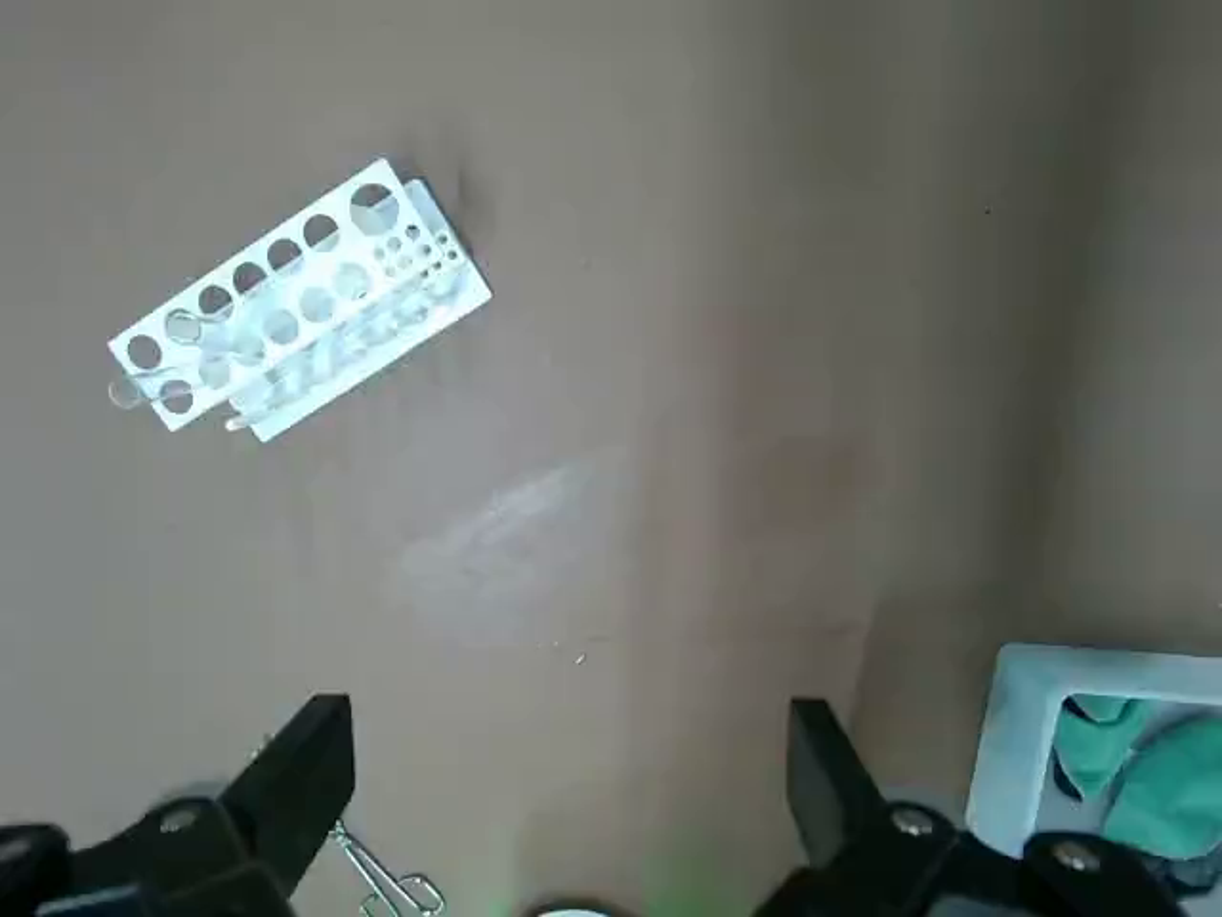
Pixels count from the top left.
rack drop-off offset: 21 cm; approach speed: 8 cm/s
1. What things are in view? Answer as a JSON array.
["white test tube rack", "clear tubes", "metal scissor-like tool", "white tray", "green cloth-like items", "black gripper jaws"]
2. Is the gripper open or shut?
Wide open
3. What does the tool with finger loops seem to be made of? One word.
Metal
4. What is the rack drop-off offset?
The rack drop-off offset is 21 cm.
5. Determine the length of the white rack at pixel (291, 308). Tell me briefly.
close to 24.0 cm
